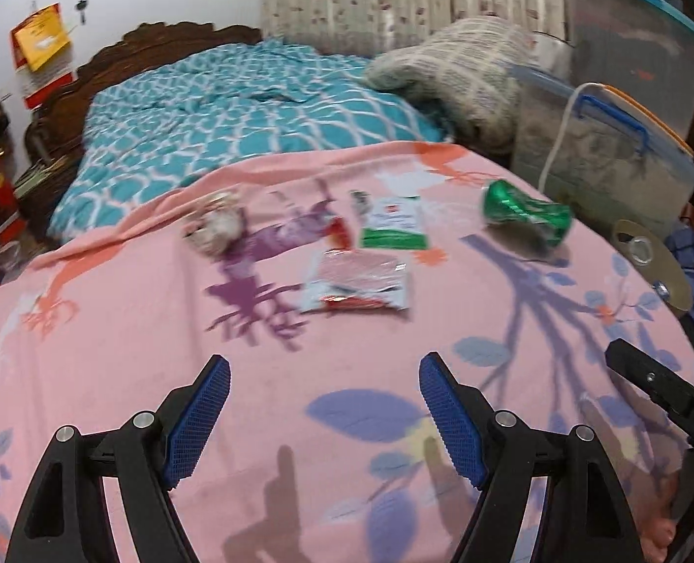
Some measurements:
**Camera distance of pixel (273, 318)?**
Roughly 23.0 centimetres

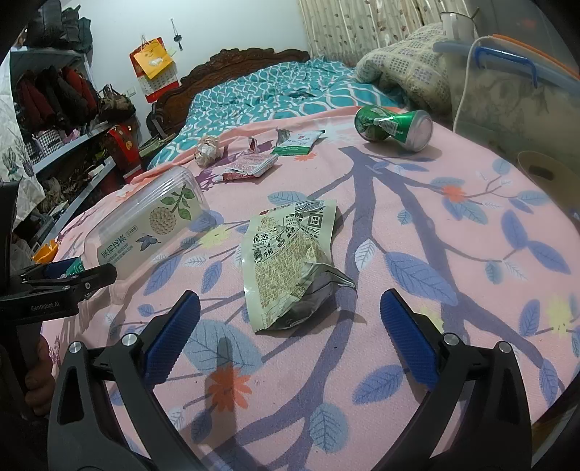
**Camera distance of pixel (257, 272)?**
Roughly 14.8 centimetres

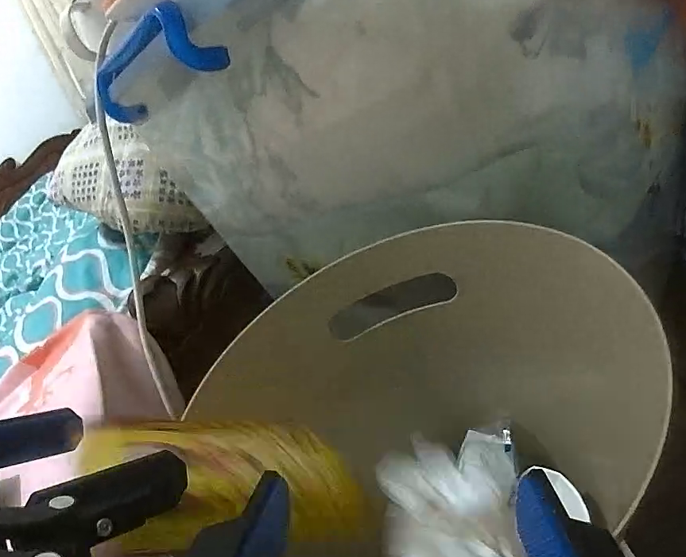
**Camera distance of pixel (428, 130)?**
Roughly 22.9 centimetres

